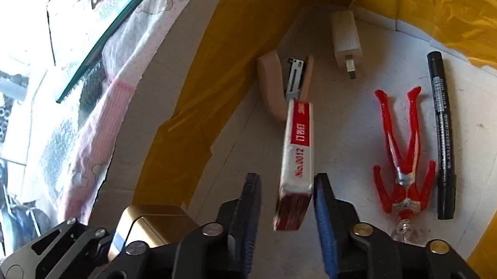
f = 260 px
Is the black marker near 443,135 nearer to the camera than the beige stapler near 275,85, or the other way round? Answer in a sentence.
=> Comparing how far the beige stapler near 275,85 and the black marker near 443,135 are from the camera, the nearer is the black marker.
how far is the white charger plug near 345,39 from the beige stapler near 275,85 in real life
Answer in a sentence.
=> The estimated distance from the white charger plug near 345,39 to the beige stapler near 275,85 is 6.9 cm.
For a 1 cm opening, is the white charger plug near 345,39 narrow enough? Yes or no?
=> No
